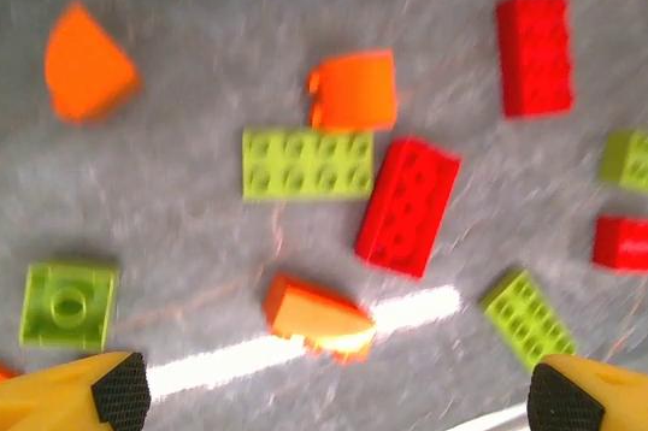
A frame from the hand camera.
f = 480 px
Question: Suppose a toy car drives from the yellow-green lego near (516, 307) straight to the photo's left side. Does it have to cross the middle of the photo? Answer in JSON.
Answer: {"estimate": "yes"}

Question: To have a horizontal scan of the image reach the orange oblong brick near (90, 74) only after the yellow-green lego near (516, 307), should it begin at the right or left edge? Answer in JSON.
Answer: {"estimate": "right"}

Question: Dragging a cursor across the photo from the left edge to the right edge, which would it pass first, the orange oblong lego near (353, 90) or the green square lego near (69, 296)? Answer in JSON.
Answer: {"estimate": "the green square lego"}

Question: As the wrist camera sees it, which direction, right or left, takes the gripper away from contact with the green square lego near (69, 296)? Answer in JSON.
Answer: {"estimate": "right"}

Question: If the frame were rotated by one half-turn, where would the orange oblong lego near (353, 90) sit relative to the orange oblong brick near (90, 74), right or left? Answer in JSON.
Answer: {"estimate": "left"}

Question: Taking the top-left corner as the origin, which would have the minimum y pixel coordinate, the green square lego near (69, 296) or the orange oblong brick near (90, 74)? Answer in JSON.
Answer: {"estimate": "the orange oblong brick"}

